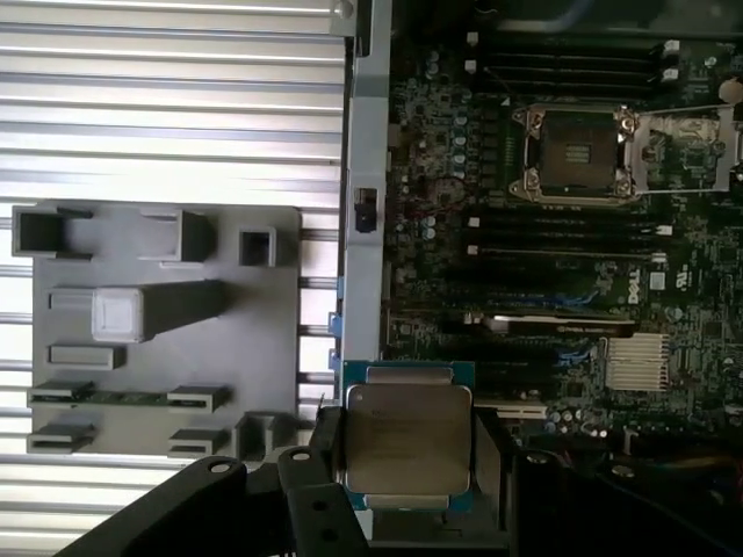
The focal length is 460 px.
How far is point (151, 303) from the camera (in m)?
0.245
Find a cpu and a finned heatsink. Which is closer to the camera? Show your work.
Cpu: at (406, 435), depth ≈ 15.6 cm
Finned heatsink: at (637, 361), depth ≈ 35.1 cm
Depths: 15.6 < 35.1
Closer: cpu
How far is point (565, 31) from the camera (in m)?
0.345
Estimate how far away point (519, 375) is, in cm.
35.7
